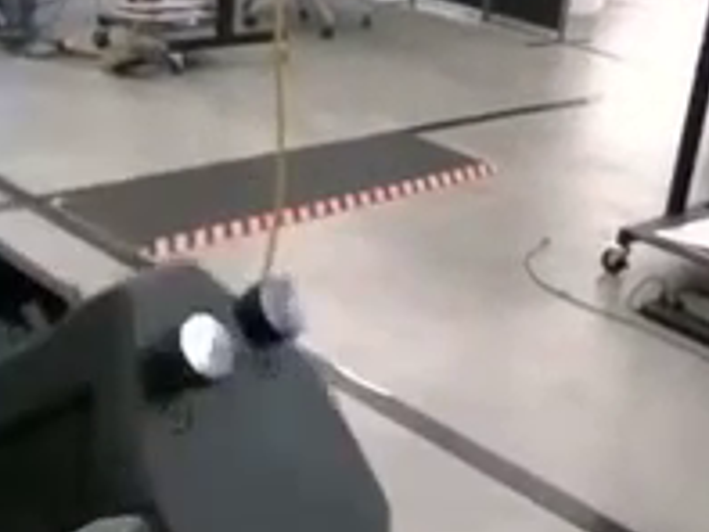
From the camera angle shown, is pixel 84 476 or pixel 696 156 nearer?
pixel 84 476

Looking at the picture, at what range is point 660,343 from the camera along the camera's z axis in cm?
291.8

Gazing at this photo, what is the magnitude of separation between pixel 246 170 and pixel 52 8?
6.559ft

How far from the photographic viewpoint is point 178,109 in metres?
4.43

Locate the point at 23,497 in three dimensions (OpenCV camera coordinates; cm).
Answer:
(-6.4, 4.5, 22.9)

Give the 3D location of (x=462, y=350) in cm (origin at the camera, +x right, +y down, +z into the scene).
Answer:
(26.2, 20.7, 280.9)

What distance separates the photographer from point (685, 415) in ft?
8.48

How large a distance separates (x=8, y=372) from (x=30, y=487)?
0.077 feet

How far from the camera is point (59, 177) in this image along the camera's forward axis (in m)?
3.67

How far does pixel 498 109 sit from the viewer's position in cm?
483.6

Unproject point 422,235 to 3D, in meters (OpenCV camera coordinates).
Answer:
(0.205, -0.084, 3.481)

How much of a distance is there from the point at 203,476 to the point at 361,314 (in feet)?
8.94

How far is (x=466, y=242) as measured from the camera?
3446 mm

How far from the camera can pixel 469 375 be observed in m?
2.69

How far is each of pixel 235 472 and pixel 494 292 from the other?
9.621ft

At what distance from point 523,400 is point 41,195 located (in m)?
1.66

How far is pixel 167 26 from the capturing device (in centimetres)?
512.5

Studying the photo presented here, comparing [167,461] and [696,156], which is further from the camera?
[696,156]

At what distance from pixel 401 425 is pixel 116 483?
228.0 centimetres

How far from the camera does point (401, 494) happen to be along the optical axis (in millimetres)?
2221
